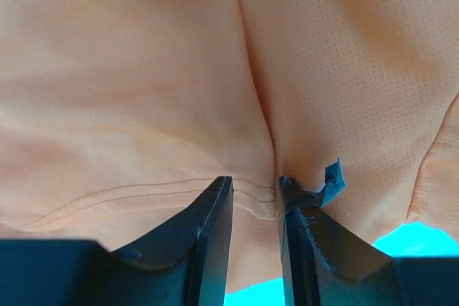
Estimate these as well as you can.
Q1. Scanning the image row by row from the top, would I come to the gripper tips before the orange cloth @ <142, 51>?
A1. No.

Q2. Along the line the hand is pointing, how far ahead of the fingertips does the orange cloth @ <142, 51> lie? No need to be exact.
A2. Projected onto the approach axis, the distance from the fingertips to the orange cloth @ <142, 51> comes to 33 mm.

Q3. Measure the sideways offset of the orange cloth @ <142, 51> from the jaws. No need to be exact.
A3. Taken left-right from the claw, the orange cloth @ <142, 51> is located 41 mm to the left.

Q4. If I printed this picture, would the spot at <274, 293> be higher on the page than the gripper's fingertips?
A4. No.

